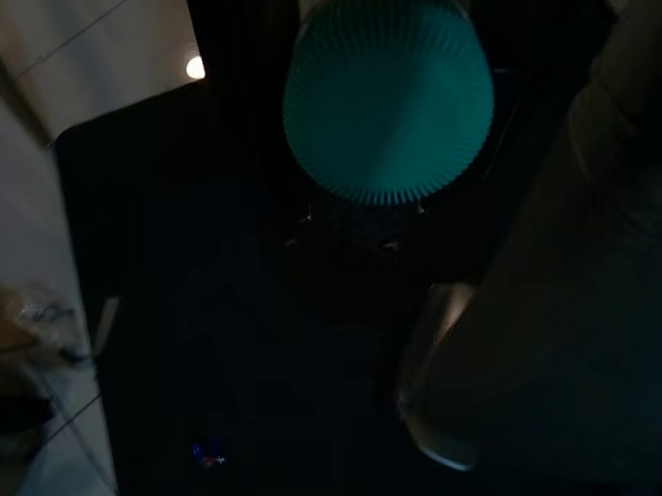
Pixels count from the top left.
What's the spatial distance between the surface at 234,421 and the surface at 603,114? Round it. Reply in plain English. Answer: Best guess: 0.50 m.
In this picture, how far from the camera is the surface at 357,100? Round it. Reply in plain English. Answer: About 0.07 m from the camera.
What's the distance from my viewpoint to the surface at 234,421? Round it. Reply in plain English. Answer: Around 0.52 m.
